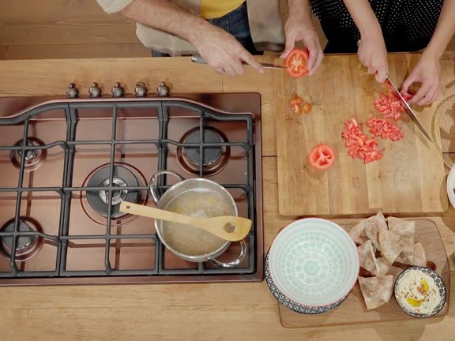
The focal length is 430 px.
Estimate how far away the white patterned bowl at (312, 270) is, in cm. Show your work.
Endpoints: (313, 217), (313, 312)
Physical span ≈ 22.8 cm
Span in the image = 312 - 217 = 95 px
Depth = focal length · physical span / span in the image = 430 · 22.8 / 95 = 103.2 cm
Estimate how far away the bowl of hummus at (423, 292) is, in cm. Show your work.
Endpoints: (393, 292), (447, 292)
Physical span ≈ 12.9 cm
Span in the image = 447 - 393 = 54 px
Depth = focal length · physical span / span in the image = 430 · 12.9 / 54 = 102.7 cm
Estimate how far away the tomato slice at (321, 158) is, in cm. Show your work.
Endpoints: (307, 157), (335, 157)
Physical span ≈ 7.6 cm
Span in the image = 335 - 307 = 28 px
Depth = focal length · physical span / span in the image = 430 · 7.6 / 28 = 116.7 cm
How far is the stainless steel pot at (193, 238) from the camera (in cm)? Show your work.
Endpoints: (160, 240), (244, 240)
Physical span ≈ 20.5 cm
Span in the image = 244 - 160 = 84 px
Depth = focal length · physical span / span in the image = 430 · 20.5 / 84 = 104.9 cm
